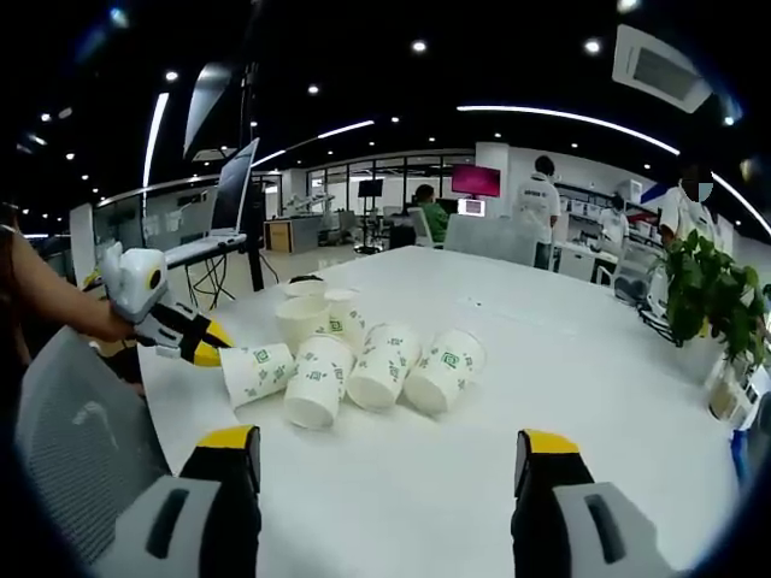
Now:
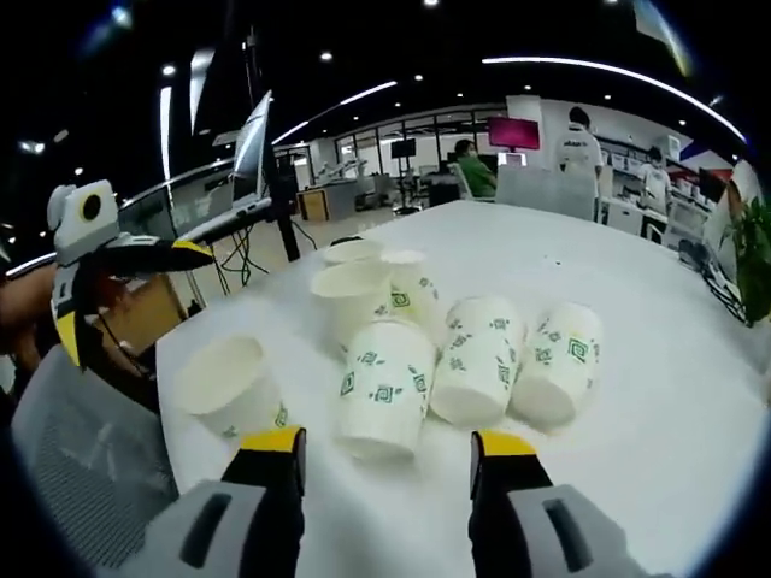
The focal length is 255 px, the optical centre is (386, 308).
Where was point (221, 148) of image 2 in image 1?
[199, 164]
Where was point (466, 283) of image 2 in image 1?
[394, 318]
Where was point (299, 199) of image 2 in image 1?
[266, 228]
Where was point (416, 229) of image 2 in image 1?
[365, 271]
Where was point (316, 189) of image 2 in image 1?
[283, 220]
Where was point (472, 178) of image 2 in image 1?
[432, 223]
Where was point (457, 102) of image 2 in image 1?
[428, 146]
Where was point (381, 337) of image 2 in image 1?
[316, 345]
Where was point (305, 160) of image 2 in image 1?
[276, 189]
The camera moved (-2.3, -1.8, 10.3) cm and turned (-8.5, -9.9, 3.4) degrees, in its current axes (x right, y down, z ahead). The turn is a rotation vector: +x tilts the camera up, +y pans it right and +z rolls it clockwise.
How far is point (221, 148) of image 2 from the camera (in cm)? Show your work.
Same point in image 1: (199, 164)
Lens distortion: too large to triangulate
Depth: about 391.7 cm
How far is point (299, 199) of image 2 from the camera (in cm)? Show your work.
Same point in image 1: (266, 228)
Lens distortion: too large to triangulate
Depth: about 459.8 cm
